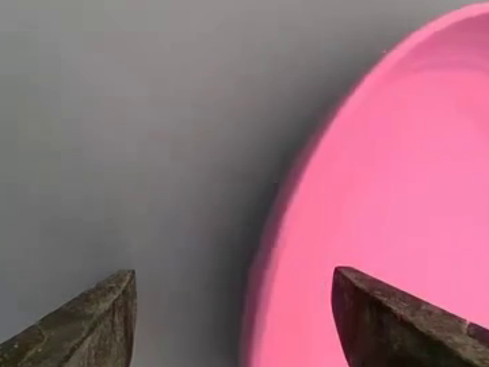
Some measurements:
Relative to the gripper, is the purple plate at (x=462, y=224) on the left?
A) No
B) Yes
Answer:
A
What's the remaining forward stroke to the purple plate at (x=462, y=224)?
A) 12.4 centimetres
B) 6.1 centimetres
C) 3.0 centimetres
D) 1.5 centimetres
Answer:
B
